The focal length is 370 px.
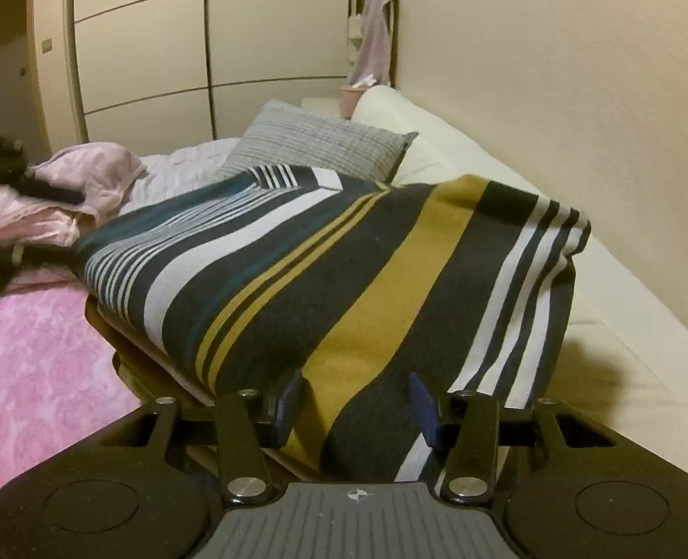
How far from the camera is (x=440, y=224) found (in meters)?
0.211

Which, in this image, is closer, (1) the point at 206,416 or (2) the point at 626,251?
(1) the point at 206,416

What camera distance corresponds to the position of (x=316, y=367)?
147 millimetres

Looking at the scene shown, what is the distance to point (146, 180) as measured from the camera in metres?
1.014

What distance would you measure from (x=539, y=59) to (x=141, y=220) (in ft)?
2.206

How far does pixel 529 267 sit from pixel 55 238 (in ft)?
3.145

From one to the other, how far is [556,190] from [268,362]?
0.594 meters

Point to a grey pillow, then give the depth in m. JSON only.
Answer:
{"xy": [317, 146], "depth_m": 0.758}

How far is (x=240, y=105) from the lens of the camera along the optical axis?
72.02 inches

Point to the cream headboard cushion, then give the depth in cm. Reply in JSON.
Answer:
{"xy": [626, 323], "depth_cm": 26.2}

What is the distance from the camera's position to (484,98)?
0.732 m

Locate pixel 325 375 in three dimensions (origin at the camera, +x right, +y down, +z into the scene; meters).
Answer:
(-0.007, 0.037, 0.144)

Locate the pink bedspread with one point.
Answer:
(21, 377)

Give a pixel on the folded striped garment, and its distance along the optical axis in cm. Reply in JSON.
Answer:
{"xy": [337, 272], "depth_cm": 18.3}

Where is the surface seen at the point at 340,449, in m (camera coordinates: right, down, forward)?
(-0.001, 0.061, 0.128)

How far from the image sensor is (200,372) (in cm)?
16.0

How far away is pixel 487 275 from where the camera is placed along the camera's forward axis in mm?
182

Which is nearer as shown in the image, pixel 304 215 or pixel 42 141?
pixel 304 215

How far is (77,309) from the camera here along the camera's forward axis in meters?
0.735

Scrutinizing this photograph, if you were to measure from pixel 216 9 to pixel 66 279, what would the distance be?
154.2 cm

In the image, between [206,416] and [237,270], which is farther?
[237,270]
